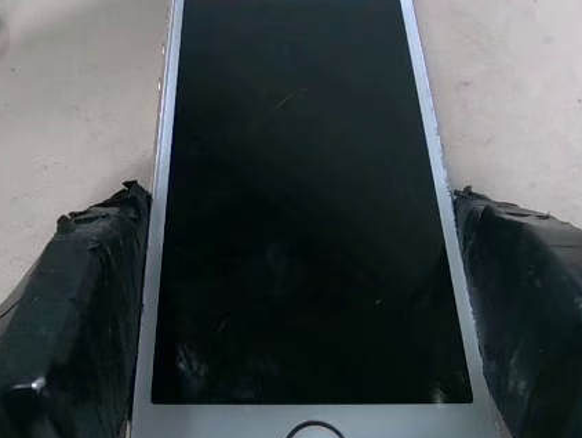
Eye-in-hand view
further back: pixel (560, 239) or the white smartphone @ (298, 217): the white smartphone @ (298, 217)
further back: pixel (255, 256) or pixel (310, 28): pixel (310, 28)
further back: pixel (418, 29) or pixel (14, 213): pixel (418, 29)
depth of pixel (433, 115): 115 millimetres
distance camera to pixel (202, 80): 111 millimetres
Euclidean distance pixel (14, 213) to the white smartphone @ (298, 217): 56 millimetres
